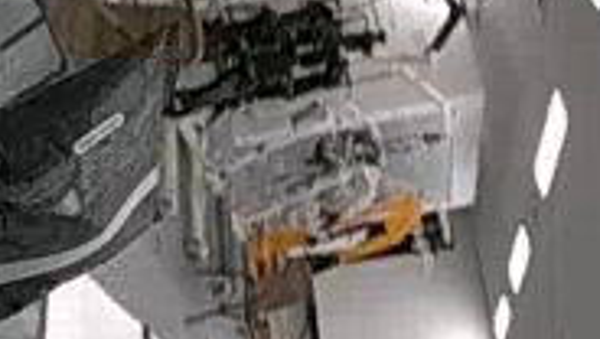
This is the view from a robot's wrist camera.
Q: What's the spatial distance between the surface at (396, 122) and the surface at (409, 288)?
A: 111.1 in or so.
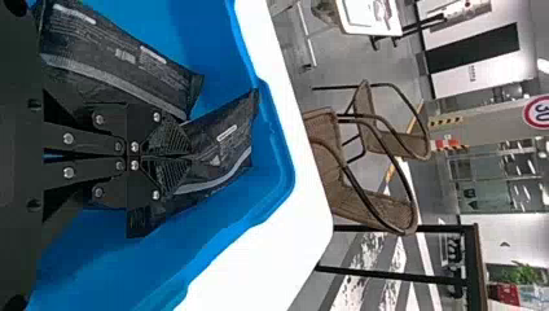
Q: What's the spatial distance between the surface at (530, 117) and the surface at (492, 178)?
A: 87.9 in or so.
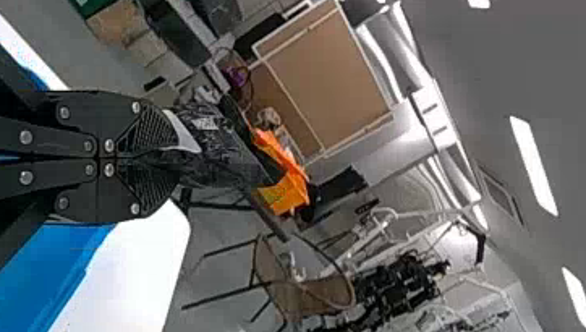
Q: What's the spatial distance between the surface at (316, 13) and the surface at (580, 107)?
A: 93.1 in or so.
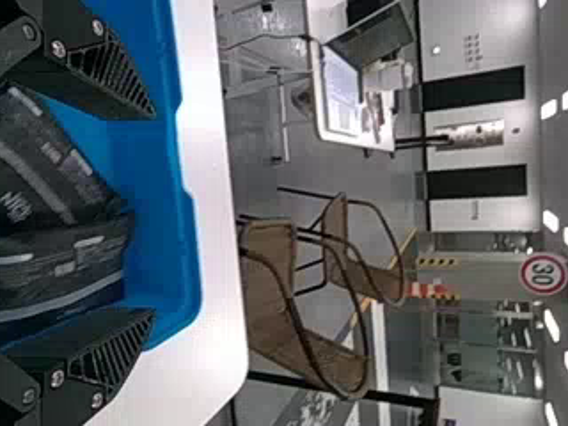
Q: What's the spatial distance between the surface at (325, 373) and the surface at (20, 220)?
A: 35.8 in or so.
